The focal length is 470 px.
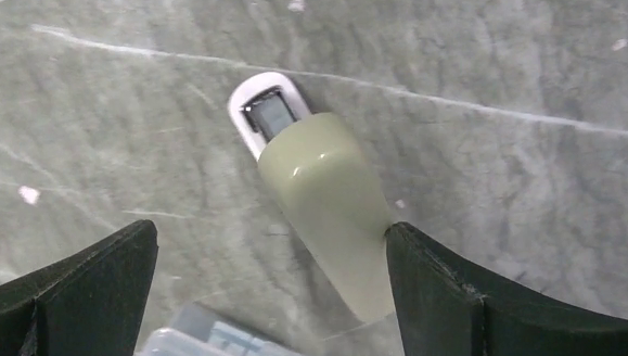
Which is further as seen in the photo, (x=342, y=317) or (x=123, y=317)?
(x=342, y=317)

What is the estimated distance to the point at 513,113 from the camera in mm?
204

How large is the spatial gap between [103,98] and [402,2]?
0.459 ft

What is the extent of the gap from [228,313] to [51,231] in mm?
99

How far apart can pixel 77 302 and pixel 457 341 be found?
75mm

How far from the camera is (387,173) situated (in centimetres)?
21.3

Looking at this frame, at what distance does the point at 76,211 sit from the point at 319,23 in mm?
149

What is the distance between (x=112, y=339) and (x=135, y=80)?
0.133m

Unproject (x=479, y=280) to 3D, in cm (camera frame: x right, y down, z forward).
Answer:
(3.3, 2.0, 9.5)

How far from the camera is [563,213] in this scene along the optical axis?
8.39 inches

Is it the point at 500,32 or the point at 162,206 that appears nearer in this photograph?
the point at 500,32

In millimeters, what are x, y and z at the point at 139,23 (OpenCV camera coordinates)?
(-77, -68, 203)

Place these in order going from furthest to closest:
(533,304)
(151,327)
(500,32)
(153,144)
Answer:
1. (151,327)
2. (153,144)
3. (500,32)
4. (533,304)

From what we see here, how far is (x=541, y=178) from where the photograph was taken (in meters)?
0.210

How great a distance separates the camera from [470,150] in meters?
0.209

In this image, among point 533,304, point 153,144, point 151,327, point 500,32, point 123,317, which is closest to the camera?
point 533,304

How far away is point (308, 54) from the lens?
202 mm

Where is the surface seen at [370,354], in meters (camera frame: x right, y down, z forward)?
(0.028, 0.088, 0.237)

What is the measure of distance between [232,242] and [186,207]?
28mm

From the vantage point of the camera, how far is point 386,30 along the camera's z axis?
19.8 centimetres

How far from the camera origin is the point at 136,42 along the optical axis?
0.205m

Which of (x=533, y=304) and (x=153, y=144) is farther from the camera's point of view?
(x=153, y=144)

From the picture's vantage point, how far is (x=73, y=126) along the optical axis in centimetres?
21.7
